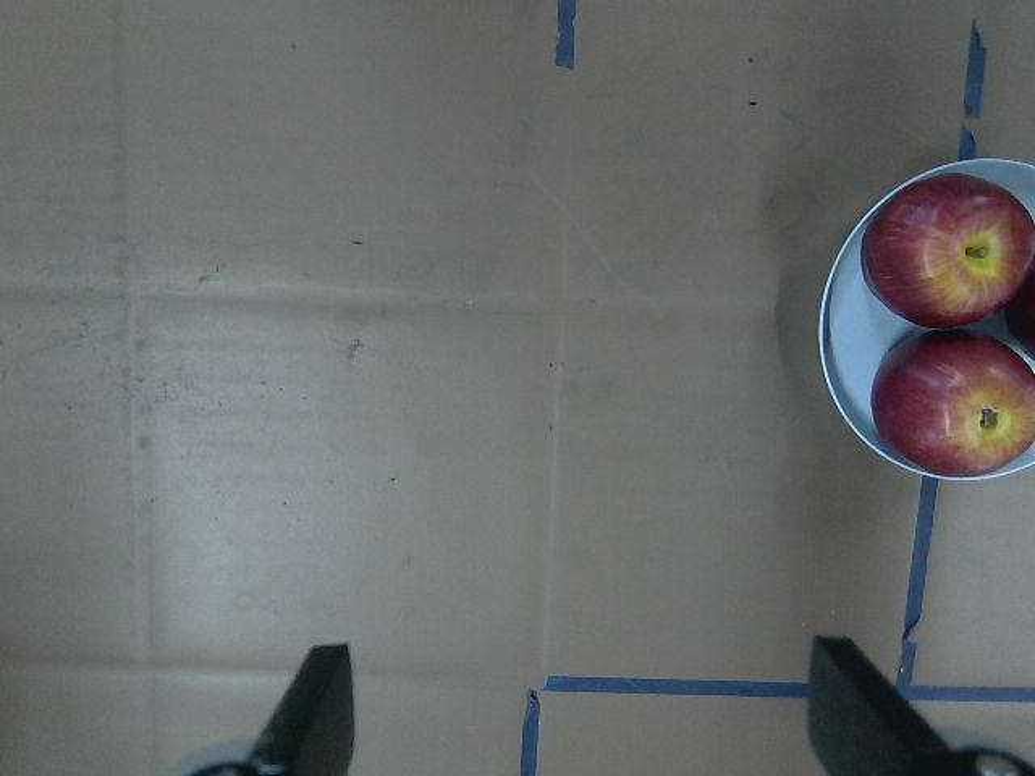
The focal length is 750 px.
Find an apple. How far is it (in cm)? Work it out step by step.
Position in the image: (950, 243)
Opposite edges: (894, 195), (1004, 305)
Size in the image = sqrt((1004 - 894)^2 + (305 - 195)^2) = 156 px
Real size: about 7.7 cm
Distance = focal length * real size / size in the image = 750 * 7.7 / 156 = 37.0 cm
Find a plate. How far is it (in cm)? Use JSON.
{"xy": [861, 327], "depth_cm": 43.4}
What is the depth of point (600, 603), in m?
0.462
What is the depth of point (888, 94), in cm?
42.3
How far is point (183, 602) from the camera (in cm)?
45.7
